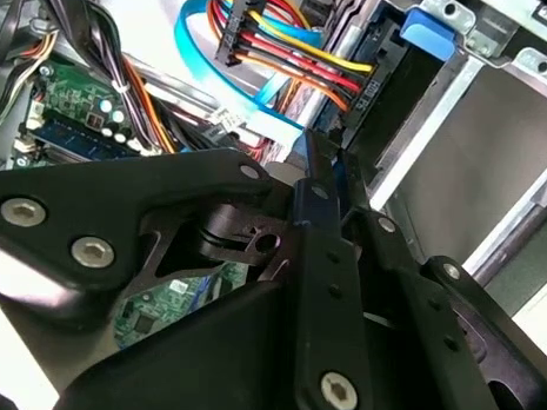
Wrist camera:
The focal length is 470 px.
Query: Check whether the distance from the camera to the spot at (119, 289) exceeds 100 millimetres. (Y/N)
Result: N.
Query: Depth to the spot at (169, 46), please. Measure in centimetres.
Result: About 30.3 centimetres.
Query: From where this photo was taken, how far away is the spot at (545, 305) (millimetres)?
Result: About 388 millimetres.
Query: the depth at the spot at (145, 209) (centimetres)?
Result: About 8.5 centimetres.
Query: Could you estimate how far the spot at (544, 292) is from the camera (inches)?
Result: About 6.5 inches.
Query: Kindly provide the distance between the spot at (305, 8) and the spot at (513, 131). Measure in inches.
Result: About 5.0 inches.
